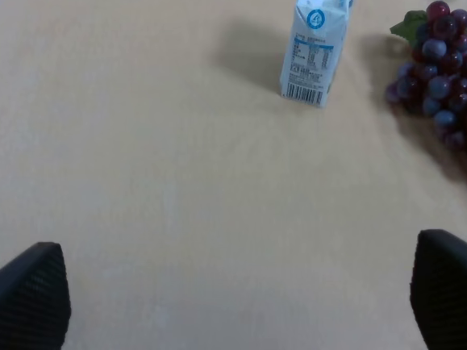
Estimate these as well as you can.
- the carton at pixel column 318, row 34 axial distance ahead of gripper: 11 inches
- side shift to align with the carton at pixel column 318, row 34: 3 inches right
